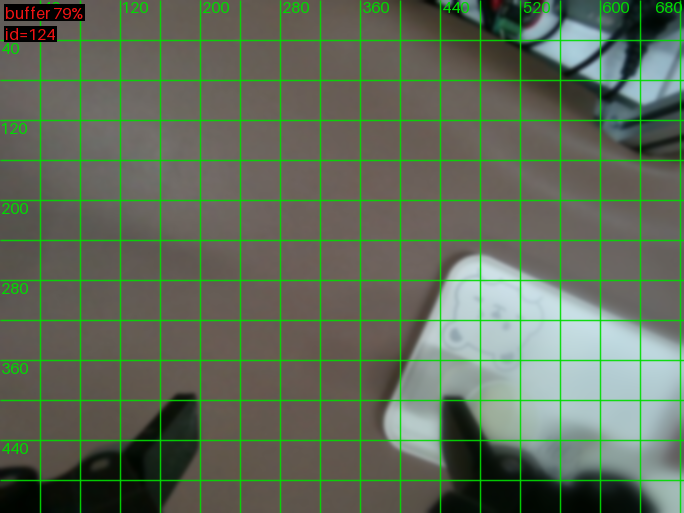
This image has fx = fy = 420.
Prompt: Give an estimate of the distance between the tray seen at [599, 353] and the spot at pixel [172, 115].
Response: Estimated: 51 centimeters.

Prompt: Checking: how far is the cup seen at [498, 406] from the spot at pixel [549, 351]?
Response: They're about 9 centimeters apart.

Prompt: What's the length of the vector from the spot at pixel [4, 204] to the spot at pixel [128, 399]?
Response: My estimate is 22 centimeters.

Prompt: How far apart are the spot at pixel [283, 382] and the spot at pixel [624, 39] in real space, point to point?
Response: My estimate is 51 centimeters.

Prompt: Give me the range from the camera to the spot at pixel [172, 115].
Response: Around 40 centimeters.

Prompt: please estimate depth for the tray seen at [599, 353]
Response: It's about 45 centimeters away.

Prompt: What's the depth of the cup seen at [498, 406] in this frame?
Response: Maybe 41 centimeters.

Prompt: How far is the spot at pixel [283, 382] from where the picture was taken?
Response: I'd estimate 43 centimeters.

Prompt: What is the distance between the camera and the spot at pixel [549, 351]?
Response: Roughly 45 centimeters.

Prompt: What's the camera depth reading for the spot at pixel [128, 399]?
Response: Looks like 42 centimeters.

